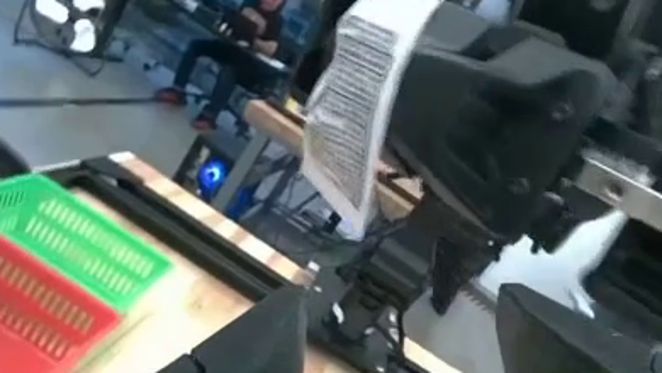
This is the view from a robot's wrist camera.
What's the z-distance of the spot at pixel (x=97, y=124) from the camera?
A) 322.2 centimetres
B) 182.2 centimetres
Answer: A
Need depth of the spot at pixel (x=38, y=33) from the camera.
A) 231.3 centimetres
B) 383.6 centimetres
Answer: B
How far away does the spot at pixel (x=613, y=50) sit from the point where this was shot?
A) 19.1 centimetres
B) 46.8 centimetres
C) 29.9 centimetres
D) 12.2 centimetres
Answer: A
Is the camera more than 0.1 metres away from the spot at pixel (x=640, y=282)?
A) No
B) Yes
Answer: B
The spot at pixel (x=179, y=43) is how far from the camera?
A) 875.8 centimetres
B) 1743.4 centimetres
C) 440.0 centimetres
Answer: C
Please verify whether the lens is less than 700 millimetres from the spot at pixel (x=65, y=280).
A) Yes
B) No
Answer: A
